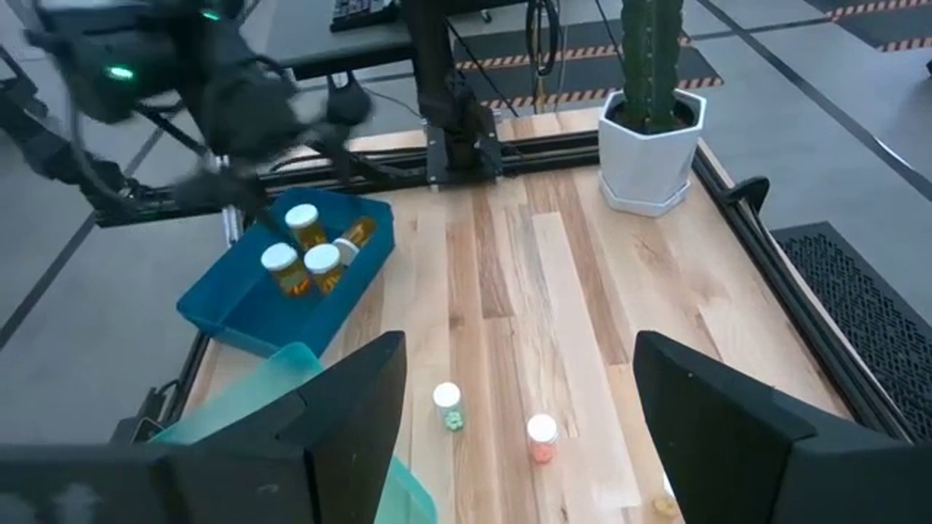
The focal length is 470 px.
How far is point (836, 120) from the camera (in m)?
2.37
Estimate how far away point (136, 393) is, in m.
1.59
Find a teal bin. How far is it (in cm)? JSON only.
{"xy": [293, 366], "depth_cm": 53.6}
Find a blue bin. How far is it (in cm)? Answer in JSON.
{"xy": [235, 304], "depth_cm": 66.3}
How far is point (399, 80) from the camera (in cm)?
290.5
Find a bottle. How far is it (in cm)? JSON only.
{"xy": [280, 256], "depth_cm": 62.5}
